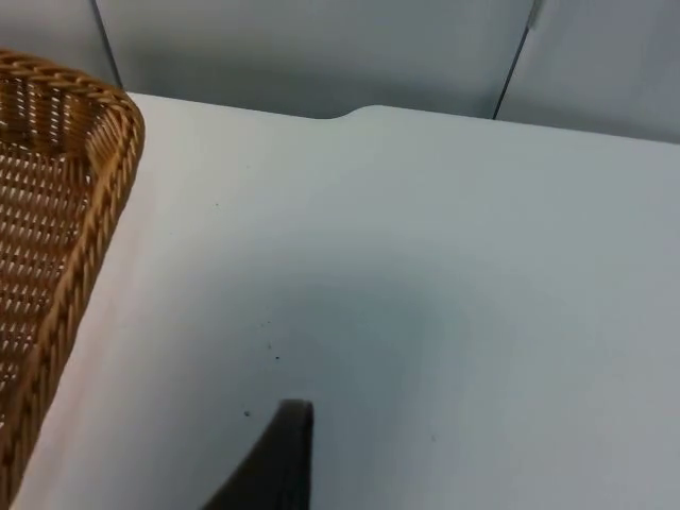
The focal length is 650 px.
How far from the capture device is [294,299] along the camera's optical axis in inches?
21.23

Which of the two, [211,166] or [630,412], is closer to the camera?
[630,412]

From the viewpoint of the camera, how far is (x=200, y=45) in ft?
2.134

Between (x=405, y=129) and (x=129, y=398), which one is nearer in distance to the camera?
(x=129, y=398)

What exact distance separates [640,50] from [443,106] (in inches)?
7.39

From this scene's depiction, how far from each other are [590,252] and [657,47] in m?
0.194

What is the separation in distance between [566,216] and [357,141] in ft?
0.685

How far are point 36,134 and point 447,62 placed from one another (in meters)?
0.374

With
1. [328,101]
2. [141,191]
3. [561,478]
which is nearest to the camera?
[561,478]

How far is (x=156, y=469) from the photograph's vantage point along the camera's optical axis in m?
0.463

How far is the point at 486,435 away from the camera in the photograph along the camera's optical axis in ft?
1.599

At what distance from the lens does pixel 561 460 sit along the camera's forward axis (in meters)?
0.480

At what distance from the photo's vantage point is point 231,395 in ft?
1.619

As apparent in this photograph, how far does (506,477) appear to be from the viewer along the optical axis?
0.472 metres

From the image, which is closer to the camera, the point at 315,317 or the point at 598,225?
the point at 315,317

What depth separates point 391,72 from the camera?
65.0 cm

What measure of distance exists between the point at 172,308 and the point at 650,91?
1.609ft

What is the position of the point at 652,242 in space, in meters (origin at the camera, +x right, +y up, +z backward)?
(0.282, 0.028, -0.588)

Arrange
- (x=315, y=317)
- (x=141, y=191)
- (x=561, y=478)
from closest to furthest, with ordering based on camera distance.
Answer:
(x=561, y=478) < (x=315, y=317) < (x=141, y=191)

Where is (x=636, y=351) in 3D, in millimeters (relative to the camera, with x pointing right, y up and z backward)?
(242, -63, -530)

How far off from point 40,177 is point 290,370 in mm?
247

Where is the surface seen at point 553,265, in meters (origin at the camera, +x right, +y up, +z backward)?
(0.187, 0.007, -0.570)

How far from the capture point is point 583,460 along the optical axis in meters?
0.481
